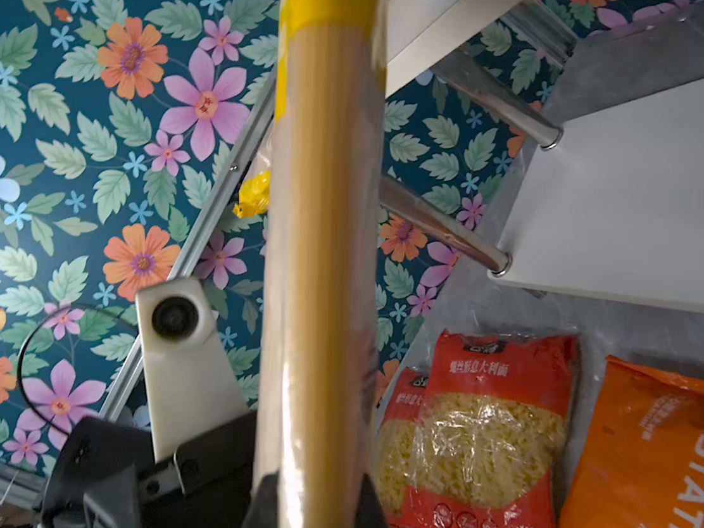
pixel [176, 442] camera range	0.205 m.
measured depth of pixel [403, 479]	0.529 m.
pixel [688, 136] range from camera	0.395 m.
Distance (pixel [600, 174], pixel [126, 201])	0.615 m.
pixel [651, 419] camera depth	0.346 m.
